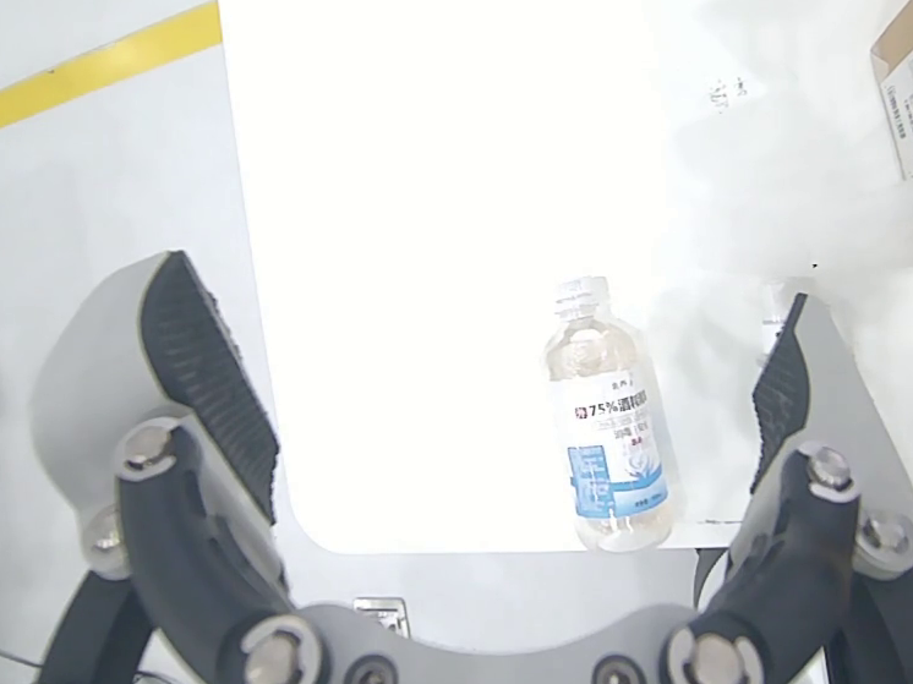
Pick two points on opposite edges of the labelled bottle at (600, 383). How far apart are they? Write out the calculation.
Physical span ~ 17.9 cm
Opposite edges: (576, 278), (638, 550)
Apparent span = sqrt((638 - 576)**2 + (550 - 278)**2) = 279 px
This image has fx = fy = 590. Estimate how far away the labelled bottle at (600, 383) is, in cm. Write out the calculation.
Depth = focal length * physical span / apparent span = 590 * 17.9 / 279 = 37.9 cm
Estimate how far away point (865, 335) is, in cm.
38.0
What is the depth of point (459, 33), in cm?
46.0
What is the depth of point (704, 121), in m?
0.408
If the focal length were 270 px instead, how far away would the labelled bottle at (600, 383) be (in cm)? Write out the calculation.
Depth = focal length * physical span / apparent span = 270 * 17.9 / 279 = 17.3 cm
